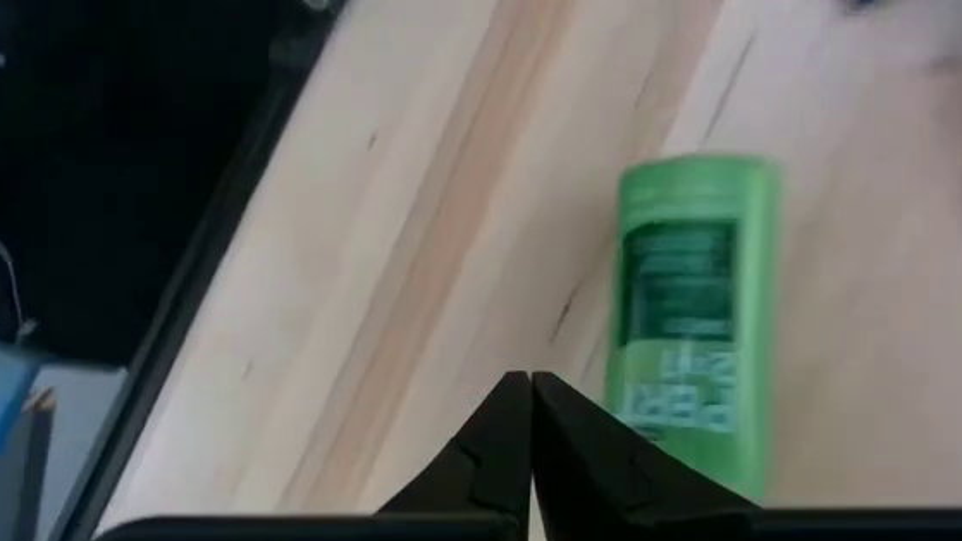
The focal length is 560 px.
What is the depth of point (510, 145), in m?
0.18
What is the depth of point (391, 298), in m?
0.18
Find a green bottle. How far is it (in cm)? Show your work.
Pixel: (689, 364)
Edge pixels: (613, 322), (772, 328)
Apparent span = √((772 − 613)² + (328 − 322)²) = 159 px
Physical span ≈ 3.5 cm
Depth = focal length × physical span / apparent span = 560 × 3.5 / 159 = 12.3 cm
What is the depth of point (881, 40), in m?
0.15
